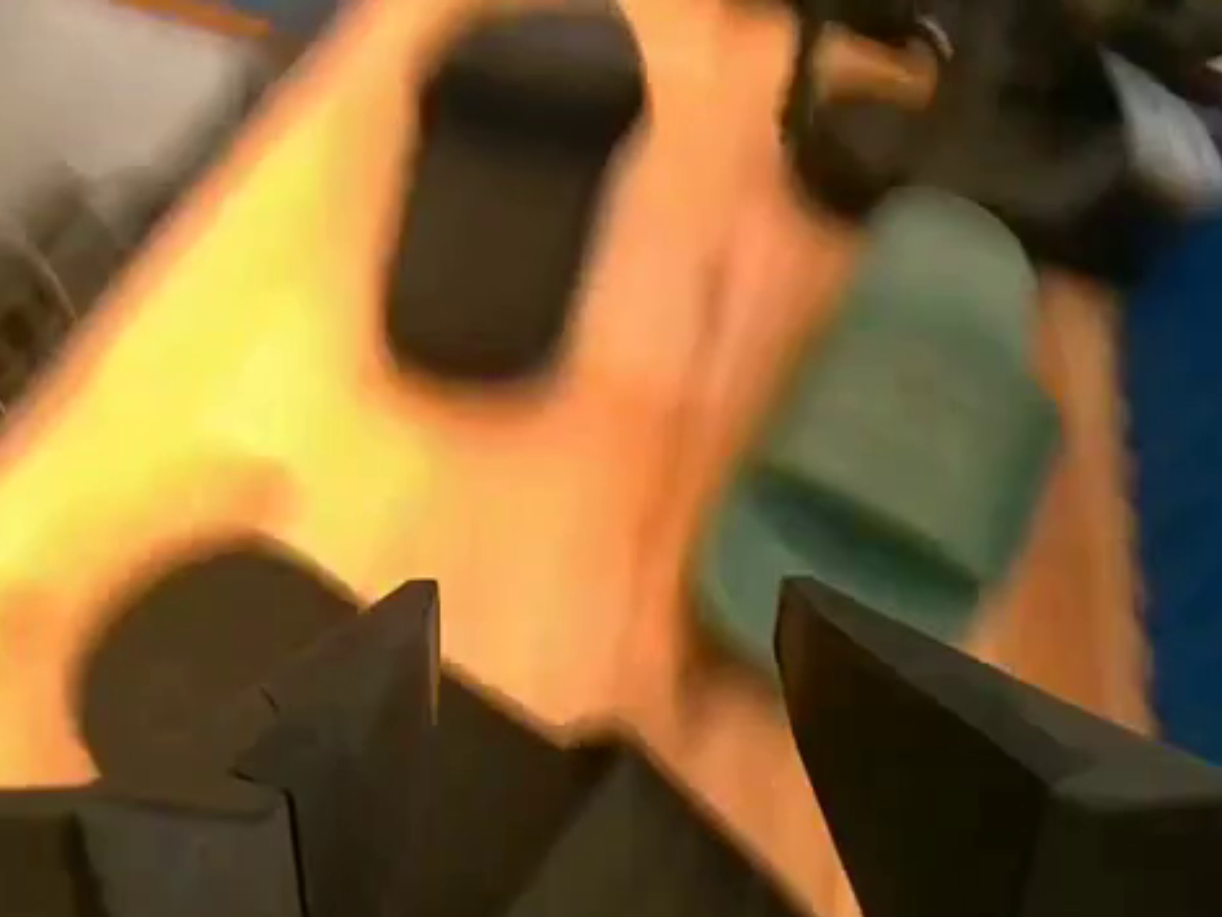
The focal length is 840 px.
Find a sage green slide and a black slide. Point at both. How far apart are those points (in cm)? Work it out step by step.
Sage green slide: at (889, 483), depth ≈ 29.0 cm
Black slide: at (532, 102), depth ≈ 41.3 cm
Gap across the image ≈ 22.3 cm
Depth gap = 41.3 − 29.0 = 12.3 cm
Distance = √(gap across the image² + depth gap²) = √(22.3² + 12.3²) = 25.5 cm
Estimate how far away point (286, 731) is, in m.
0.066
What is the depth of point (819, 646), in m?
0.092
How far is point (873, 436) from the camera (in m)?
0.301
